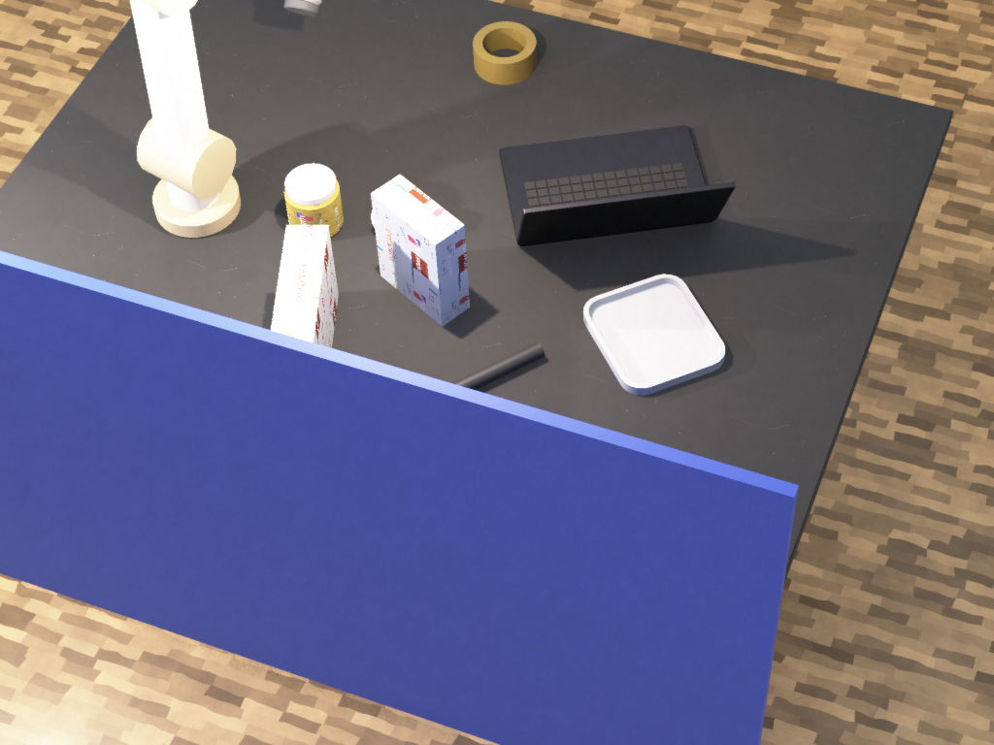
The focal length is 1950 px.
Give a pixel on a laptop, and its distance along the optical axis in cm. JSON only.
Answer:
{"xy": [608, 178], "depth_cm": 320.3}

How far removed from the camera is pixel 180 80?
2949 millimetres

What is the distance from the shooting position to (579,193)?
3.183 metres

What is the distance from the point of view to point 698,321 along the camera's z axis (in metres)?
3.016

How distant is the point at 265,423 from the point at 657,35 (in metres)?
1.923

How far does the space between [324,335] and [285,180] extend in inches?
12.35

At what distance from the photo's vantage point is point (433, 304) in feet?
9.866

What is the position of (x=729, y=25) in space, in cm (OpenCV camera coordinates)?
(52.4, -78.2, 439.8)

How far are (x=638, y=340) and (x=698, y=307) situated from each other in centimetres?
11.0

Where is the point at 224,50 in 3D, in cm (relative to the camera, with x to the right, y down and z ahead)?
(-48.1, -56.9, 344.9)

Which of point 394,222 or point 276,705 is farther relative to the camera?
point 276,705

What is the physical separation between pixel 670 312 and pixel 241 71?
3.026ft

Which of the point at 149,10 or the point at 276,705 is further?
the point at 276,705

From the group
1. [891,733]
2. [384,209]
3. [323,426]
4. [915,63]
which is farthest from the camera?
[915,63]

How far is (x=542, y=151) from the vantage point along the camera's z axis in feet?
10.654

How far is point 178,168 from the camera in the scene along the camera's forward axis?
3.060 m

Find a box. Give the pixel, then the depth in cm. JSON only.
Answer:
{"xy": [421, 249], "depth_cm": 292.9}

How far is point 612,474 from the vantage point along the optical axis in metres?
2.561

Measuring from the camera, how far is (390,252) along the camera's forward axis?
3021 millimetres
